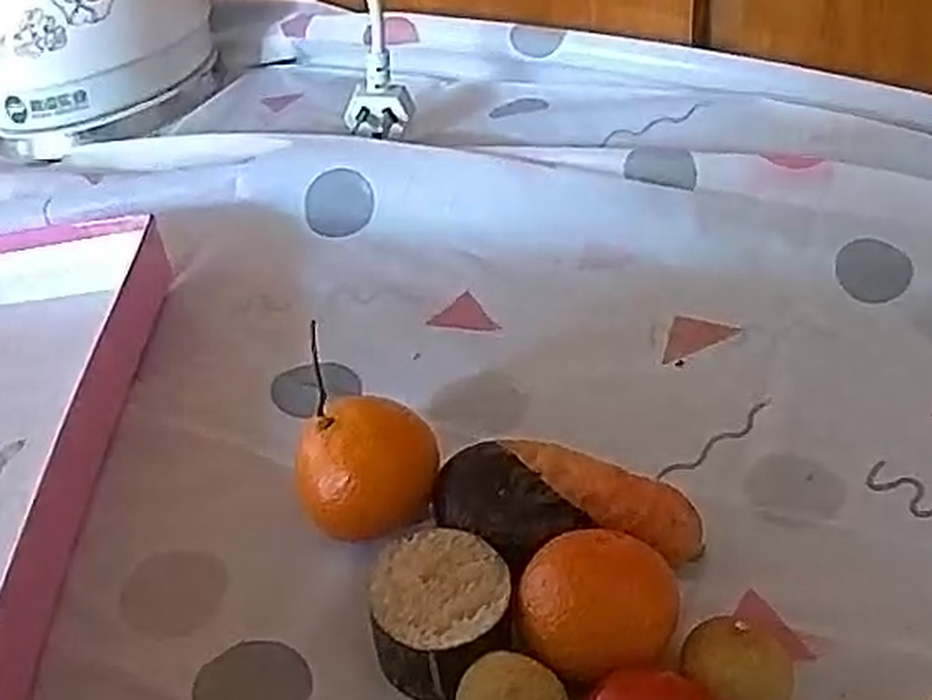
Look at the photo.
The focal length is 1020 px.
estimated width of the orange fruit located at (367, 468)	4 cm.
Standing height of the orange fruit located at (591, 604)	3 cm.
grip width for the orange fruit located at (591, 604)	4 cm.
